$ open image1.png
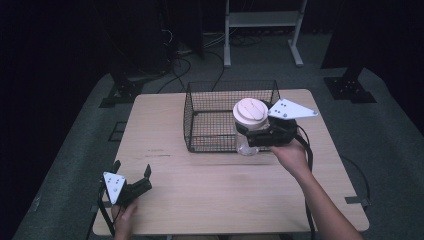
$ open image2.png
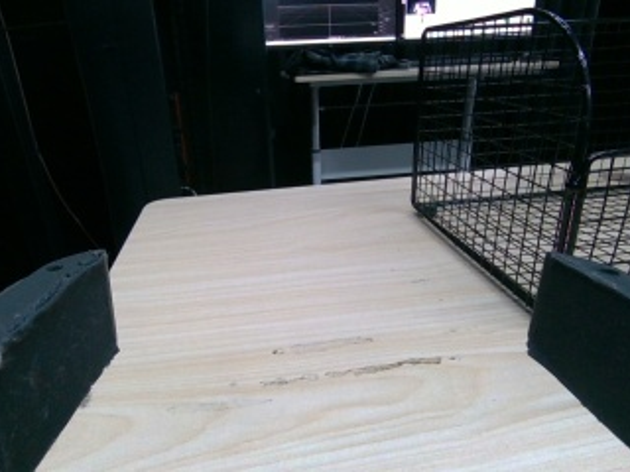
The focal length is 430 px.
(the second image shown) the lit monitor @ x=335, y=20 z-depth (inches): 72
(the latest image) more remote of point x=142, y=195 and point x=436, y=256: point x=142, y=195
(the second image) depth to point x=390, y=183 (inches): 21
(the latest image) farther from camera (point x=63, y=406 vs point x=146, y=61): point x=146, y=61
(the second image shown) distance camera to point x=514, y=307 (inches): 11
